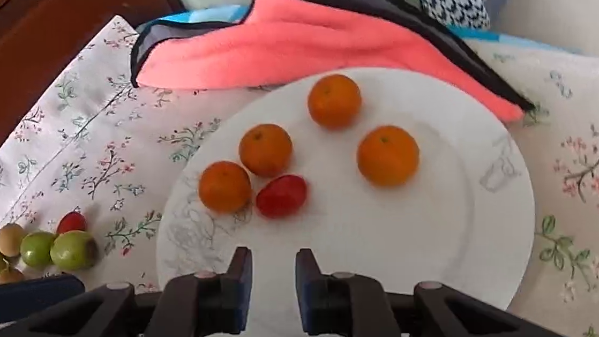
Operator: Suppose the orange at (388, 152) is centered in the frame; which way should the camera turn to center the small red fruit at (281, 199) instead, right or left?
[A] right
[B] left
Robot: B
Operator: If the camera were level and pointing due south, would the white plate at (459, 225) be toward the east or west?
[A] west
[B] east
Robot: A
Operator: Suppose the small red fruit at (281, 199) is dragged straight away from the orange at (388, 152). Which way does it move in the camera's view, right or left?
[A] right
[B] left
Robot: B
